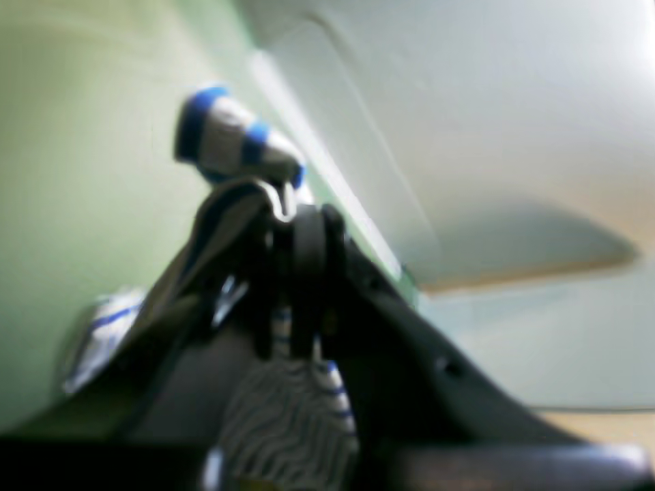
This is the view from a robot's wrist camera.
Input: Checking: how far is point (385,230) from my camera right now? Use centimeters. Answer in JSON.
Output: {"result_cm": 81.1}
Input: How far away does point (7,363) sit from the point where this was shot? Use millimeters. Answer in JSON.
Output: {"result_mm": 218}
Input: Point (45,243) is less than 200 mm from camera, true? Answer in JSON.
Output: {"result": false}
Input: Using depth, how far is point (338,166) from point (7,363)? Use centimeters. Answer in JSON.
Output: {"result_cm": 58.7}
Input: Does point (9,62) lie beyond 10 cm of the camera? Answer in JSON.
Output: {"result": true}
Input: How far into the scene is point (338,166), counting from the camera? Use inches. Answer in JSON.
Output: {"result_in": 28.0}
